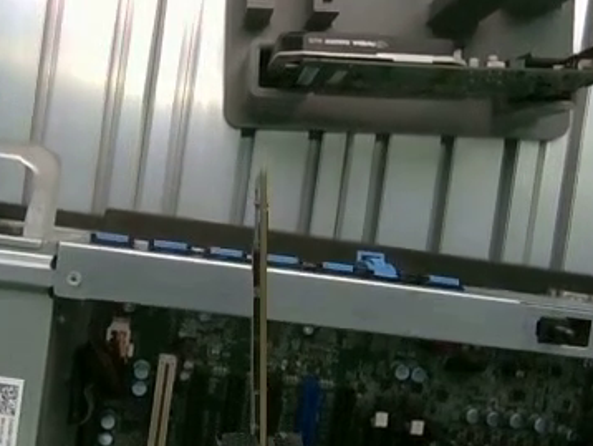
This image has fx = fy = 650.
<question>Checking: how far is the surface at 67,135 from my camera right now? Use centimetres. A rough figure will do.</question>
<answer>36 cm</answer>
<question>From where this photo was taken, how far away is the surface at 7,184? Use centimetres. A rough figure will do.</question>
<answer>35 cm</answer>
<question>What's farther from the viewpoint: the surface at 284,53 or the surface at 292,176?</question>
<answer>the surface at 292,176</answer>
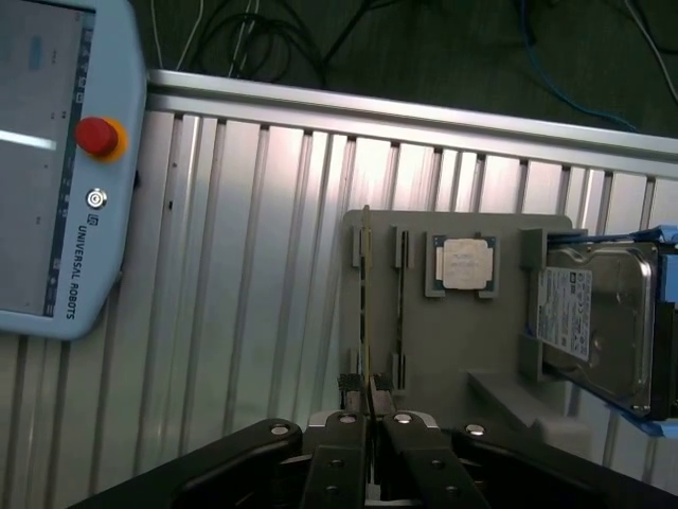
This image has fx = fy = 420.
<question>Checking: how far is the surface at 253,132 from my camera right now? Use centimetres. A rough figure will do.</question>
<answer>38 cm</answer>
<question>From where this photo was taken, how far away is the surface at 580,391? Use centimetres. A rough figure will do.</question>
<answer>39 cm</answer>
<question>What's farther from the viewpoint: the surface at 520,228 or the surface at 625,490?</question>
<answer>the surface at 520,228</answer>
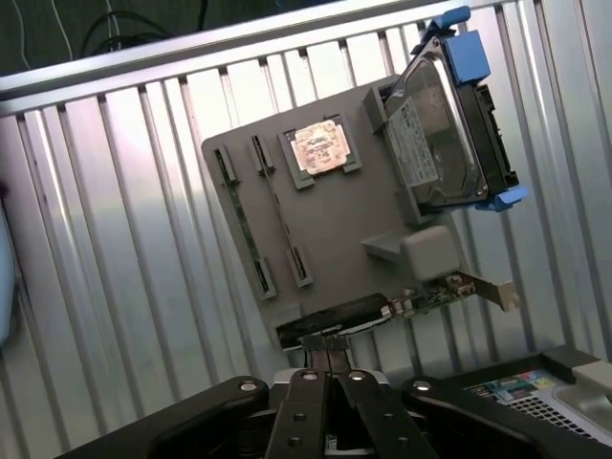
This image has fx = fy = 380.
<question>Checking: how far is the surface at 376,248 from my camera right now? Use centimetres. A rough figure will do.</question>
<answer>32 cm</answer>
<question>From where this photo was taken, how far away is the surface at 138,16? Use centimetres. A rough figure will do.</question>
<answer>118 cm</answer>
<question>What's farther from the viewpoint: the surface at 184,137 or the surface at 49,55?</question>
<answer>the surface at 49,55</answer>
